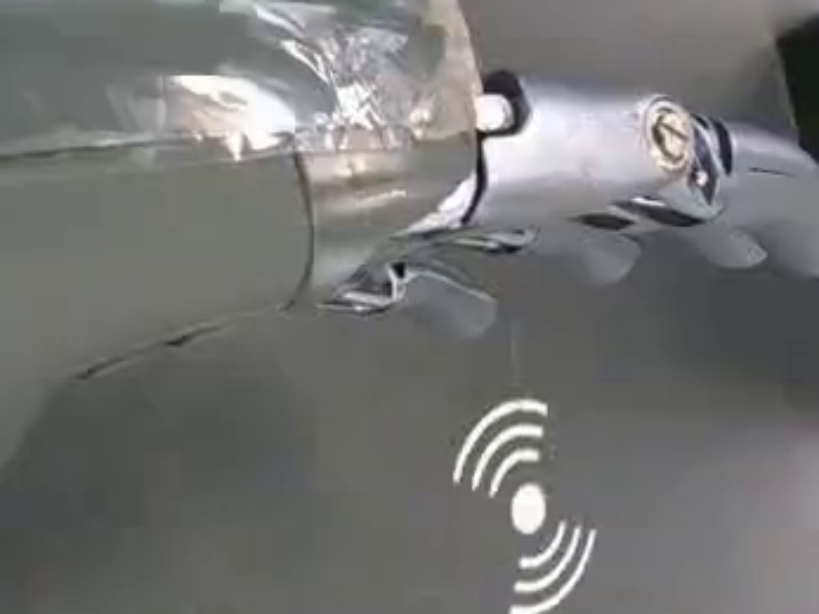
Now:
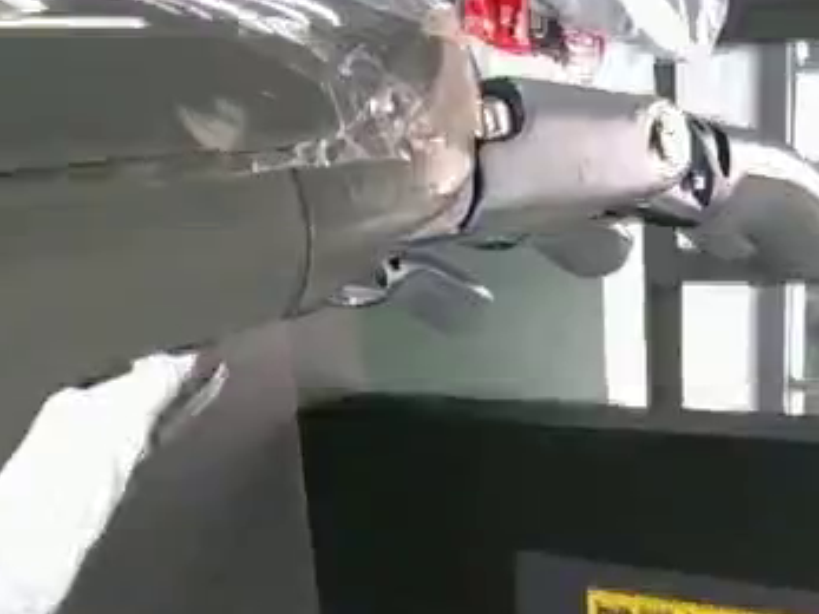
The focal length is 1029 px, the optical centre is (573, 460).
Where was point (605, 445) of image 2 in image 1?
out of view
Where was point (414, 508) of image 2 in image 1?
out of view
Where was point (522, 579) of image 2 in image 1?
out of view
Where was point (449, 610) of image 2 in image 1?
out of view
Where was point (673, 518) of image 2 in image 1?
out of view
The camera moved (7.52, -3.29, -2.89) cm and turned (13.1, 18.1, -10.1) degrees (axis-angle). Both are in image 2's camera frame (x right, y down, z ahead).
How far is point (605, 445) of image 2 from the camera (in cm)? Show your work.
Same point in image 1: out of view, so can't triangulate
Depth by eye ≈ 33.0 cm
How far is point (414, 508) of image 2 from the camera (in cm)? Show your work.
Same point in image 1: out of view, so can't triangulate
Depth by eye ≈ 37.1 cm
